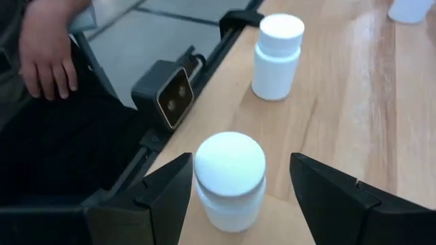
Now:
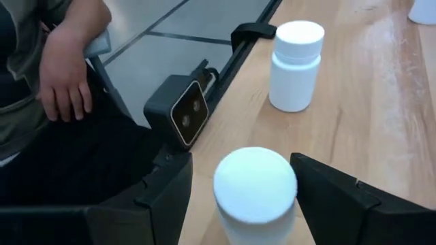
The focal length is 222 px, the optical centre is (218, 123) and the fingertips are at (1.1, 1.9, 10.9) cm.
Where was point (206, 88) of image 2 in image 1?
[192, 74]
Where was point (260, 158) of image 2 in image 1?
[236, 144]
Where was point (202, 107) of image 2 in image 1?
[188, 93]
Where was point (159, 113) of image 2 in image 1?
[146, 98]
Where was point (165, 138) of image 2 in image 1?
[151, 121]
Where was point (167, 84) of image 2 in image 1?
[154, 69]
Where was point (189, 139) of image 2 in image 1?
[174, 122]
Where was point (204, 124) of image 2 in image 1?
[188, 109]
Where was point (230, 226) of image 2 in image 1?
[209, 200]
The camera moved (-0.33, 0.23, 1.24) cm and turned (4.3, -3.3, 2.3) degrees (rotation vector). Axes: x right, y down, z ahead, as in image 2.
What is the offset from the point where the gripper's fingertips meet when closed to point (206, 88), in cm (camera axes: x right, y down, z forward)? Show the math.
In image 1: (192, 74)
Lens distortion: small
Without the rotation = (192, 74) rotated by (-4.3, 3.3, -2.3) degrees = (204, 92)
Shift in y = 92 - 88 = 4 px, too small to triangulate
Depth by eye ~ 21.1 cm
Right of the camera = (x - centre x) * depth / focal length = (206 - 218) * 21.1 / 222 = -1.1 cm
Down from the camera = (y - centre y) * depth / focal length = (88 - 123) * 21.1 / 222 = -3.3 cm
From the fingertips = (right, down, depth) - fingertips = (-1.1, -3.3, 21.1) - (1.1, 1.9, 10.9) = (-2.2, -5.2, 10.2) cm
Would the fingertips close on that exact spot? no
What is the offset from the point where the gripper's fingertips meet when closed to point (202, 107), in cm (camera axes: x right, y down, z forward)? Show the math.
In image 1: (188, 93)
Lens distortion: small
Without the rotation = (188, 93) rotated by (-4.3, 3.3, -2.3) degrees = (200, 111)
Shift in y = 111 - 107 = 4 px, too small to triangulate
Depth by eye ~ 19.2 cm
Right of the camera = (x - centre x) * depth / focal length = (202 - 218) * 19.2 / 222 = -1.4 cm
Down from the camera = (y - centre y) * depth / focal length = (107 - 123) * 19.2 / 222 = -1.4 cm
From the fingertips = (right, down, depth) - fingertips = (-1.4, -1.4, 19.2) - (1.1, 1.9, 10.9) = (-2.5, -3.3, 8.3) cm
Would the fingertips close on that exact spot? no
